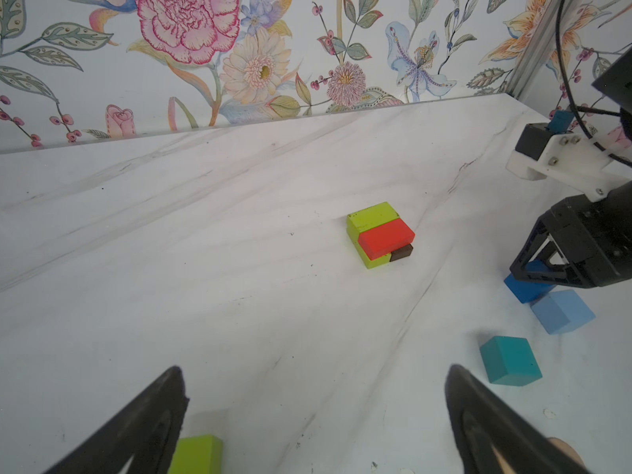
Relative to the jaws and in their own frame, the yellow-green block at (196, 453) is 8.0cm left, 12.1cm down and 3.8cm forward.
From the hand's current position, the light blue block at (562, 311) is to the right.
From the end effector fingertips to the dark blue block at (526, 288) it is 30.2cm.
To be level with the light blue block at (562, 311), the gripper must still advance 13.3cm.
